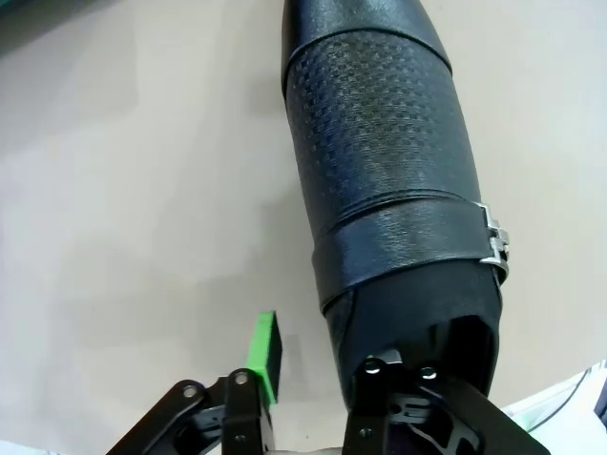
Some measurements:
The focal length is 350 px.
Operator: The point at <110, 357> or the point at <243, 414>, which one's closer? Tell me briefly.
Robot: The point at <243, 414>, by the look of it.
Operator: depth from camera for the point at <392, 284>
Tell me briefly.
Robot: About 104 millimetres.
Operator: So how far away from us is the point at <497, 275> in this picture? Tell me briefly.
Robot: About 113 millimetres.
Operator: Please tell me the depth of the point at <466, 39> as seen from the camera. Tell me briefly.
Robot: That's 165 millimetres.
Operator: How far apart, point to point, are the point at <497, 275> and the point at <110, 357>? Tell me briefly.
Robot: It comes to 236 millimetres.
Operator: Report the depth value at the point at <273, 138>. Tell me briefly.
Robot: That's 175 millimetres.
